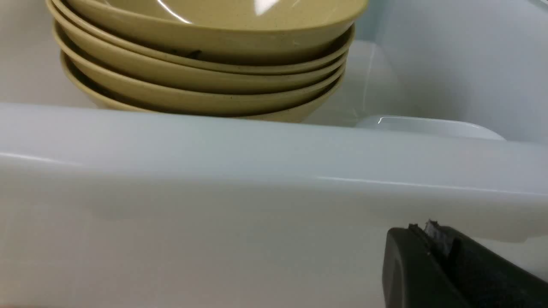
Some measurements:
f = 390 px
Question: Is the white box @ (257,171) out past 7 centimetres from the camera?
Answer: yes

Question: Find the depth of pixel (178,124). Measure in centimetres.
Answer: About 11.4 centimetres.

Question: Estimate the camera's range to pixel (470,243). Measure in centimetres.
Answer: About 10.2 centimetres.

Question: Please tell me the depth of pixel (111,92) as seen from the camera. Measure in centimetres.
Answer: I'd say 23.2 centimetres.

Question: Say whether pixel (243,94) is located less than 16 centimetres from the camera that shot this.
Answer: no

